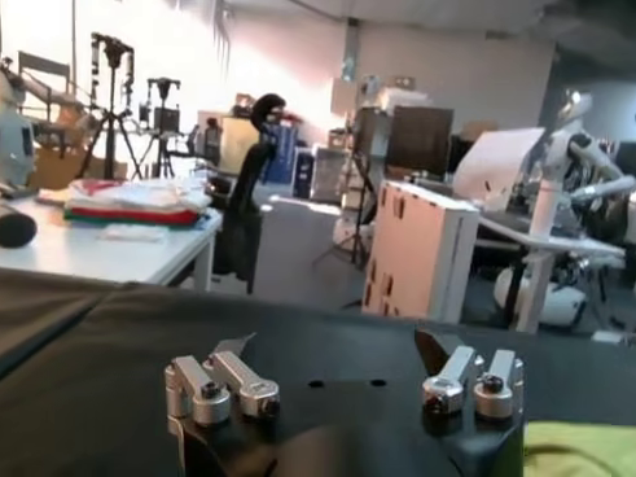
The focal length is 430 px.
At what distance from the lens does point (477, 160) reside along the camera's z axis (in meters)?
2.87

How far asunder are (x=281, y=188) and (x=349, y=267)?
159.49 inches

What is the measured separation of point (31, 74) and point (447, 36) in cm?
657.0

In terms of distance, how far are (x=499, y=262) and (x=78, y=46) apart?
5376 millimetres

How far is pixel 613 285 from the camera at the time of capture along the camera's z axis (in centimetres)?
388.2

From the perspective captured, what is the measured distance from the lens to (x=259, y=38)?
300.72 inches

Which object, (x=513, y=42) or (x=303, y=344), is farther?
(x=513, y=42)

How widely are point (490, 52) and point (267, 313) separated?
8660 millimetres

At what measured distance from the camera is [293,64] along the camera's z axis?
7.79 metres

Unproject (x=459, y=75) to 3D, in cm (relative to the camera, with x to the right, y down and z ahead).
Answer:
(263.0, -302.3, 787.5)

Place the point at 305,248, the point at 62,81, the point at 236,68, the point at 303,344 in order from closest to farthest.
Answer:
1. the point at 303,344
2. the point at 305,248
3. the point at 62,81
4. the point at 236,68

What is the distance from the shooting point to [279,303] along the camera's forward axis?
2.033 ft

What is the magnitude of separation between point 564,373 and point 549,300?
249.4cm

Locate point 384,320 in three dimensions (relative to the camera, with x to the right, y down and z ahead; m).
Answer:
(0.095, 0.118, 0.612)

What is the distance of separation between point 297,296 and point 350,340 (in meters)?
2.27

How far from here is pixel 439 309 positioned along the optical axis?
129.2 cm

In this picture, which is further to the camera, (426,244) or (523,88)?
(523,88)

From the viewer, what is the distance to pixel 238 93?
25.786ft

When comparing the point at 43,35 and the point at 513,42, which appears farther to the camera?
the point at 513,42

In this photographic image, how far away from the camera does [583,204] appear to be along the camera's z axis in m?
2.69

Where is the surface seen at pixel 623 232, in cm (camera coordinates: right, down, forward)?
(311.3, -5.9, 426.3)

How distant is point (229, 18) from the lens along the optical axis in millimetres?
7527

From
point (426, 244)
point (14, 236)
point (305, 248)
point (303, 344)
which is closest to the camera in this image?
point (303, 344)
